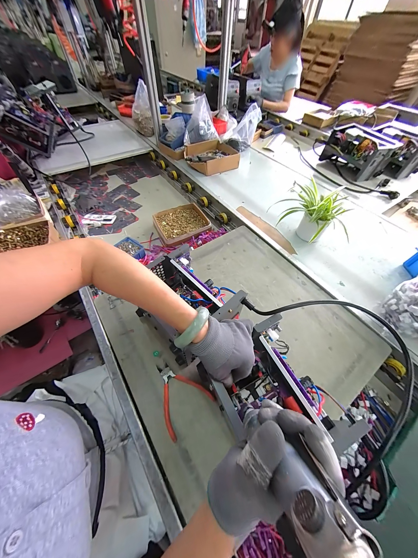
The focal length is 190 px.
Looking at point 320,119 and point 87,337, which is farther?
point 320,119

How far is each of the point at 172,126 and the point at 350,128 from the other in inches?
37.84

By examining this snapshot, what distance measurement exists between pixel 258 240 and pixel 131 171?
37.15 inches

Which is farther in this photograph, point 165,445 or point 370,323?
point 370,323

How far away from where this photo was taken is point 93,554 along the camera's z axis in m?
0.33

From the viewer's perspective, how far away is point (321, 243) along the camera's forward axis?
702 mm

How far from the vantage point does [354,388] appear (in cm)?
44.4

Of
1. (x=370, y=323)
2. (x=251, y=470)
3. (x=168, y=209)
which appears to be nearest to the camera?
(x=251, y=470)

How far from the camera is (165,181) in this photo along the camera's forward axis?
109.4 centimetres

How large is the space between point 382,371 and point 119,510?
67.6cm

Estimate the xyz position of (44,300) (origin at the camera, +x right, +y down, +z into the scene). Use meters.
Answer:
(-0.196, 0.025, 0.224)

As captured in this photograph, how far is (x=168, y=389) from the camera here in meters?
0.43

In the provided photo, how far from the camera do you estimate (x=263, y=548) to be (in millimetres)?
332

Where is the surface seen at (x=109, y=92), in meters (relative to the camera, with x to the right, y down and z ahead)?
(-0.989, -1.839, 1.864)

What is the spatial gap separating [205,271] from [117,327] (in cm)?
30.8

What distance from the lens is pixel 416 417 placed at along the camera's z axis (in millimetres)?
399

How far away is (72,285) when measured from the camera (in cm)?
25.1

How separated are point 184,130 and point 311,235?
0.94 meters

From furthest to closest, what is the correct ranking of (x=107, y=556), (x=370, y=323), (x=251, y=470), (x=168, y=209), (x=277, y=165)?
1. (x=277, y=165)
2. (x=168, y=209)
3. (x=370, y=323)
4. (x=107, y=556)
5. (x=251, y=470)

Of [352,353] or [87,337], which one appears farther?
[87,337]

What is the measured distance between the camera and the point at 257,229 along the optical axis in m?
0.75

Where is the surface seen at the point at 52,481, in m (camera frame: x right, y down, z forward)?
(-0.157, 0.203, 0.188)

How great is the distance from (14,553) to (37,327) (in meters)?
0.99
